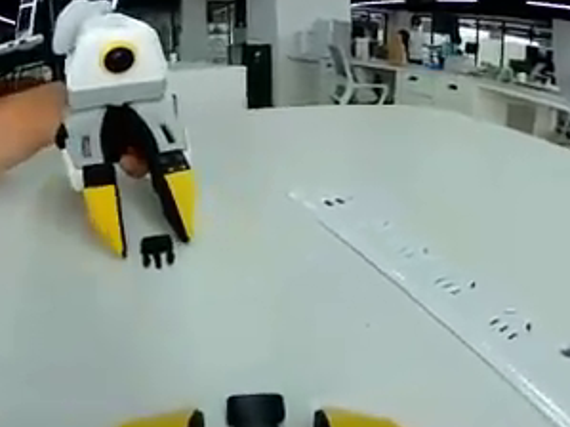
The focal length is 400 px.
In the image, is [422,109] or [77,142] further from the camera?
[422,109]

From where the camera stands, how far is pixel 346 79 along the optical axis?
10.730 feet

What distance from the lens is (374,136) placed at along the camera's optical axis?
0.55m

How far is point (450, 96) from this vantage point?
7.970 ft

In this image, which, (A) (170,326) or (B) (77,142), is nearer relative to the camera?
(A) (170,326)

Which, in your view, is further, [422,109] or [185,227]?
[422,109]

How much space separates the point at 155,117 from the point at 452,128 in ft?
1.77

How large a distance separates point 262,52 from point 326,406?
4992 mm

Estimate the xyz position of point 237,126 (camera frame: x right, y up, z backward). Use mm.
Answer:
(-70, 131, -593)

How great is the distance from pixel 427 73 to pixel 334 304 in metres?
2.79

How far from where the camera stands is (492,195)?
347 millimetres

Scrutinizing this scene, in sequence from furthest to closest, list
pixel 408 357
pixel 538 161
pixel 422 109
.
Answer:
pixel 422 109
pixel 538 161
pixel 408 357

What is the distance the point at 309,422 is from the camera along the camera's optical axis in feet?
0.42

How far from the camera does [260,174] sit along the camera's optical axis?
382 mm

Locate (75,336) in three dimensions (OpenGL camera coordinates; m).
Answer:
(-0.097, -0.057, -0.163)

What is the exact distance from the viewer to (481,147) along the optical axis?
53.1cm

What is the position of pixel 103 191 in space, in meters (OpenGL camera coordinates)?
(-0.116, 0.015, -0.241)

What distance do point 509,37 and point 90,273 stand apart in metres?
6.23

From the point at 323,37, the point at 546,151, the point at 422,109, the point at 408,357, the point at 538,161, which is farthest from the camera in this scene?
the point at 323,37

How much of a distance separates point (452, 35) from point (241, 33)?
3005mm

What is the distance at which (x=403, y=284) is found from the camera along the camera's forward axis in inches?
8.29

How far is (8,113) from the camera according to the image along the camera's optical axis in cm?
30.3

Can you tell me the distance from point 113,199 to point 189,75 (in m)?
1.91
